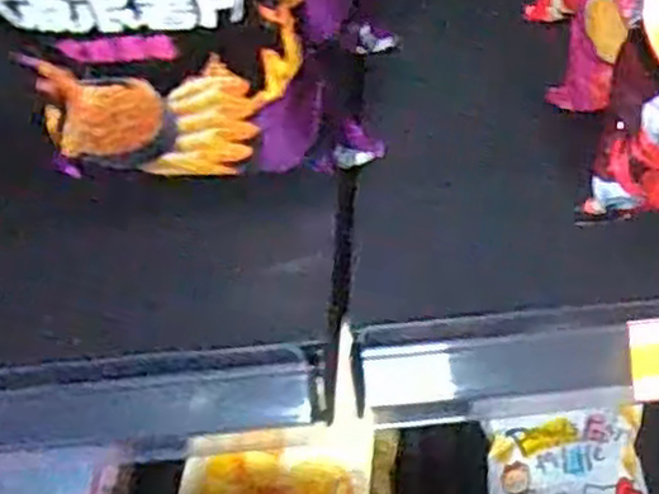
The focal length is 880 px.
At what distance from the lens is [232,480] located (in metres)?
0.65

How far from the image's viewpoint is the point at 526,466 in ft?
2.01

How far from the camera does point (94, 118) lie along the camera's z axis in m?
0.43

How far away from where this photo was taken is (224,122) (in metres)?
0.42

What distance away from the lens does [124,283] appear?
623 millimetres

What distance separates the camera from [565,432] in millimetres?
617

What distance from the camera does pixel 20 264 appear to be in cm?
59.9

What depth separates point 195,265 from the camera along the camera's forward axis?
2.087 ft

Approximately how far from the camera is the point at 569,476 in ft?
1.96
